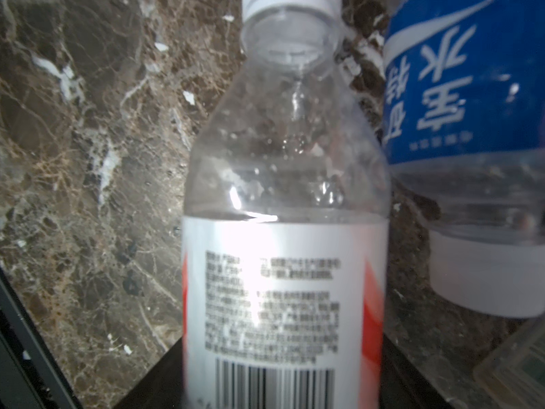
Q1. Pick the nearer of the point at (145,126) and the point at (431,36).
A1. the point at (431,36)

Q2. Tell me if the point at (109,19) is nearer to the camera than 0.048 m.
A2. no

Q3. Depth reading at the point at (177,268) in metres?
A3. around 0.119 m

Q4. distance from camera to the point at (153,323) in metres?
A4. around 0.122 m

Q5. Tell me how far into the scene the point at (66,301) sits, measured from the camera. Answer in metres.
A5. around 0.127 m

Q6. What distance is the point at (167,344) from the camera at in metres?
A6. around 0.122 m

